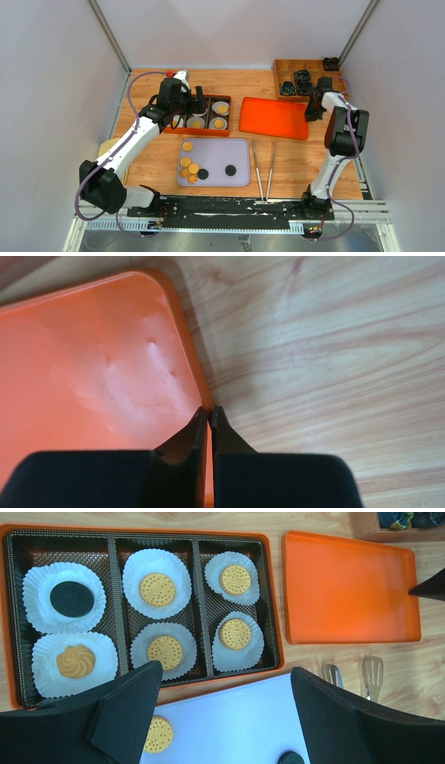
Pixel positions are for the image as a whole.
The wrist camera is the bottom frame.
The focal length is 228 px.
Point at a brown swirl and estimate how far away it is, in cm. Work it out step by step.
Location: (76, 661)
Opposite edges: (74, 646), (77, 678)
Apparent span = √((77 − 74)² + (678 − 646)²) = 32 px
Real span ≈ 3.9 cm
Distance = focal length × real span / apparent span = 228 × 3.9 / 32 = 27.8 cm
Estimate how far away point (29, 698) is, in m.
0.244
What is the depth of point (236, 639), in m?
0.345
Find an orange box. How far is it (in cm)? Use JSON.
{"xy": [276, 649], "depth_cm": 33.2}
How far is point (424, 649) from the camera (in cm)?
49.5
